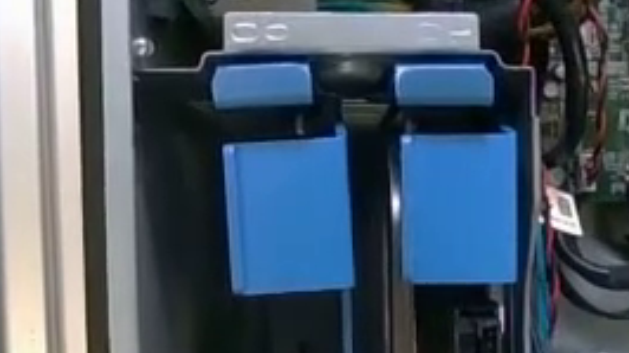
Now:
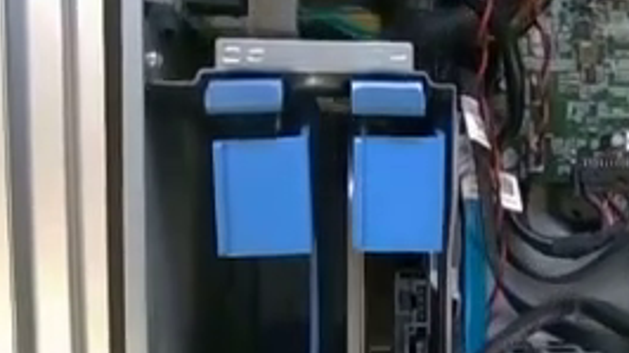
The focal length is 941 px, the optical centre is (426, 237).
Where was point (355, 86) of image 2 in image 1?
[403, 71]
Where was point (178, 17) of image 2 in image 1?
out of view
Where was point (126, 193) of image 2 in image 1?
[108, 212]
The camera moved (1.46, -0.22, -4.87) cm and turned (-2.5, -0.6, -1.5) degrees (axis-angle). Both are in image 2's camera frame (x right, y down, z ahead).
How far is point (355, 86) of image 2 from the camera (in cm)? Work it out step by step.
Same point in image 1: (403, 71)
Lens distortion: small
With the camera's turn undone = (403, 71) rotated by (2.5, 0.6, 1.5) degrees = (418, 28)
Disparity in x = 418 - 355 = 63 px
Pixels from centre = 418 - 426 = -8 px
Depth = (focal length * move right - pixels from centre * move ahead) / disparity = (941 * 1.46 - (-8) * (-4.87)) / 63 = (1373.86 - 38.96) / 63 = 1334.9 / 63 = 21.2 cm
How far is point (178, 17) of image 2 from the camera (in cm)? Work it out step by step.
Same point in image 1: out of view, so can't triangulate
Depth by eye: about 22.0 cm
